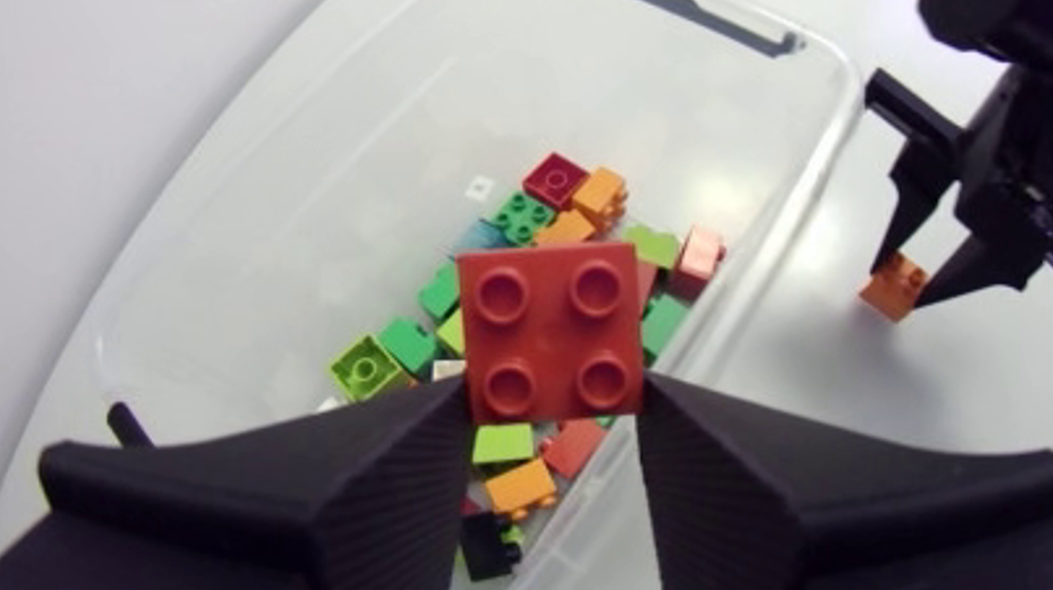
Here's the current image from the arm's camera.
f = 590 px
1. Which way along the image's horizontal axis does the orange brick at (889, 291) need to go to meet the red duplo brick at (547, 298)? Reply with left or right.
left
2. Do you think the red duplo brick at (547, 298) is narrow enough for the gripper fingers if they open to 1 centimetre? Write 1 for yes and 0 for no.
0
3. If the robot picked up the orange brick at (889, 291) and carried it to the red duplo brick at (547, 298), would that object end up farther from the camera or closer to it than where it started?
closer
